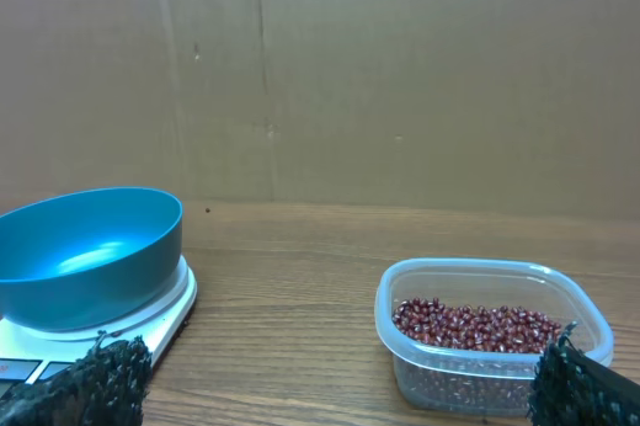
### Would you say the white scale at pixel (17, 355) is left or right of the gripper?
left

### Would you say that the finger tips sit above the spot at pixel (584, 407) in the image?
yes

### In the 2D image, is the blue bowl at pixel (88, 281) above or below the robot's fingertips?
above

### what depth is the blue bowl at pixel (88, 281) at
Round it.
roughly 11 inches

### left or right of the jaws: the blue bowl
left

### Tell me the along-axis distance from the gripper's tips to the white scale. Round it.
roughly 6 inches

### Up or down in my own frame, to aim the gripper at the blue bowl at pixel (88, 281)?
down

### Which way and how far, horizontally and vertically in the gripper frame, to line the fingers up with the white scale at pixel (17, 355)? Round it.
left 10 inches and down 6 inches

